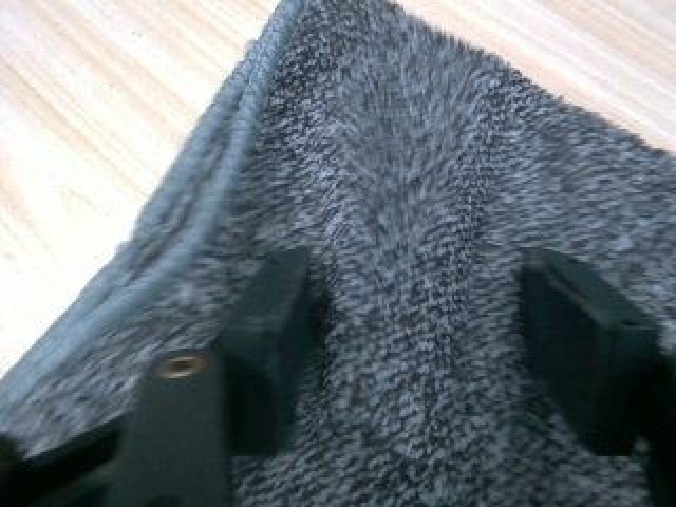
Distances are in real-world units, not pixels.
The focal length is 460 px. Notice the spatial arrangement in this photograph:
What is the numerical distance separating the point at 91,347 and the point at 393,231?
6.7cm

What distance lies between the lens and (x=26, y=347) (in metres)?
0.118

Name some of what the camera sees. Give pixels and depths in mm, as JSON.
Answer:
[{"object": "cloth", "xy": [429, 170], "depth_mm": 106}]

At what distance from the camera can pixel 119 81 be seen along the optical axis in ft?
0.492

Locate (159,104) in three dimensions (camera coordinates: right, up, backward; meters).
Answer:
(-0.054, 0.046, -0.145)

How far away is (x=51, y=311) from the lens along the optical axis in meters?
0.124

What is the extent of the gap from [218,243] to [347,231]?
0.028 metres

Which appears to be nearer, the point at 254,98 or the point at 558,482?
the point at 558,482

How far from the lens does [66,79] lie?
0.152 m

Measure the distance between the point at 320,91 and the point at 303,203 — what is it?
1.29 inches

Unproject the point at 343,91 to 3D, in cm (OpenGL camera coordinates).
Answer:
(0.2, 4.1, -11.8)

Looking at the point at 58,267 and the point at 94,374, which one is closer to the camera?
the point at 94,374

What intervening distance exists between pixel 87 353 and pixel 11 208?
65mm

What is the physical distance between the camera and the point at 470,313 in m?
0.093

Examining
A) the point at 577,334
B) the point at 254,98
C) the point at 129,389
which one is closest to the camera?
the point at 577,334

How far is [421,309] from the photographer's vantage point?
9.3cm

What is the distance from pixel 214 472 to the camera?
0.048 m

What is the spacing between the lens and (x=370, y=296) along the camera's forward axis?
3.74 inches
